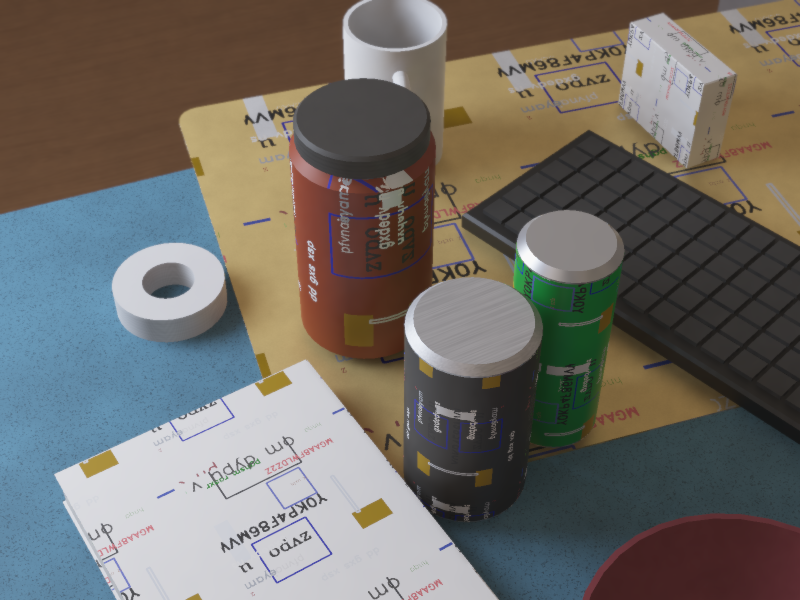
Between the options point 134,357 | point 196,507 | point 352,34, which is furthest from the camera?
point 352,34

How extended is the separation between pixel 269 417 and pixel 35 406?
0.470ft

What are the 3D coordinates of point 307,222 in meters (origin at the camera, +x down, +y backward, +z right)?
(-0.042, -0.687, -0.050)

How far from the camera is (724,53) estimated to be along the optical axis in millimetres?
979

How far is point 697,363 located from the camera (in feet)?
2.40

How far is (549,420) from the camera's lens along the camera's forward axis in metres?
0.68

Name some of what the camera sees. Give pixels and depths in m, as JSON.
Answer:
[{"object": "box", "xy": [676, 89], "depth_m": 0.859}, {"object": "can", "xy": [469, 396], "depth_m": 0.594}]

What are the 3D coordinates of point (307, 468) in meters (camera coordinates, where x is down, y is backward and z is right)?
(0.088, -0.663, -0.048)

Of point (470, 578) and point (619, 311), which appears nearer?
point (470, 578)

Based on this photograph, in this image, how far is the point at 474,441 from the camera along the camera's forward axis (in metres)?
0.62

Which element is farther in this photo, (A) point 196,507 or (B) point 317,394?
(B) point 317,394

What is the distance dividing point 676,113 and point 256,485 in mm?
405

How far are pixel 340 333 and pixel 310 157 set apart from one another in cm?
12.0

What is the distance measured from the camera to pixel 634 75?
89.9 centimetres

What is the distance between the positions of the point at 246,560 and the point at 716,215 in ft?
1.27

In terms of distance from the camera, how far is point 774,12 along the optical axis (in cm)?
102.1

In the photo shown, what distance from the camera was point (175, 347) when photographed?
29.90 inches

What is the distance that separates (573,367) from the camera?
65.3cm
